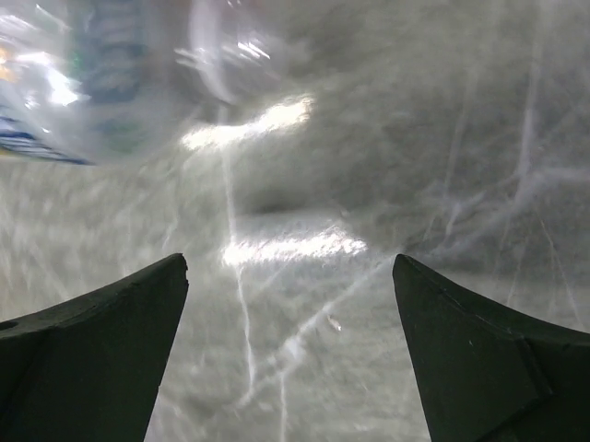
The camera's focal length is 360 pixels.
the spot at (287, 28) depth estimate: 13.2 centimeters.
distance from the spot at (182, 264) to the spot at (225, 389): 11.8 centimeters.
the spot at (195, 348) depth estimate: 21.8 centimeters.
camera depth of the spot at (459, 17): 11.5 centimeters.
